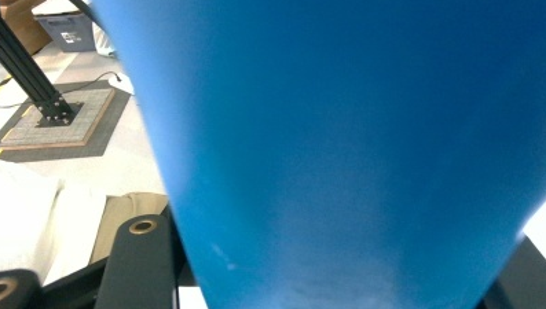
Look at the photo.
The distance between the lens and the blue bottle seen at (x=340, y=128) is 4.3 cm.
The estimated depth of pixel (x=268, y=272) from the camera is 6.3 cm.
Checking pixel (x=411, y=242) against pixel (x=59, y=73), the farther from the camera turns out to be pixel (x=59, y=73).
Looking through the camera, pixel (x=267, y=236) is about 5.7 cm away.
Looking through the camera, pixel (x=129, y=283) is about 6.2 cm away.
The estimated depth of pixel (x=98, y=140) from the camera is 131.2 cm.
